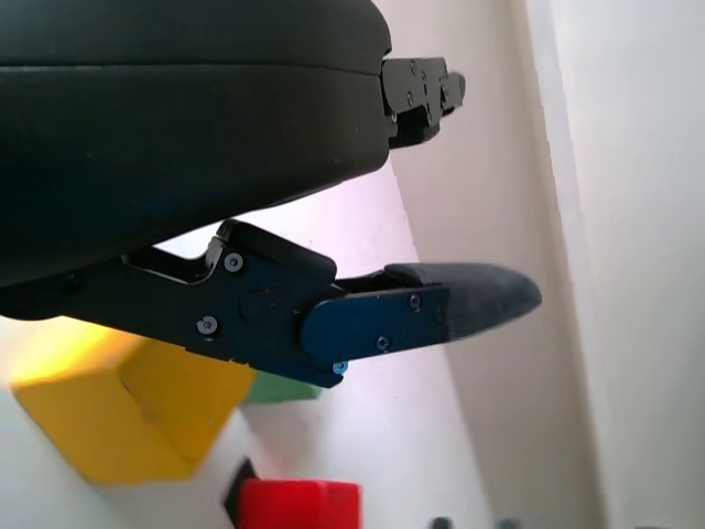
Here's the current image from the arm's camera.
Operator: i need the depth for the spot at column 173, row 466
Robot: 13.1 centimeters
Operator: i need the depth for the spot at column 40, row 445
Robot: 13.5 centimeters
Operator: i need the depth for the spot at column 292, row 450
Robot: 25.6 centimeters
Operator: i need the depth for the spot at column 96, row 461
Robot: 13.7 centimeters
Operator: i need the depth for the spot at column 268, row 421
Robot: 24.3 centimeters
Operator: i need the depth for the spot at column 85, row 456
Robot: 13.7 centimeters
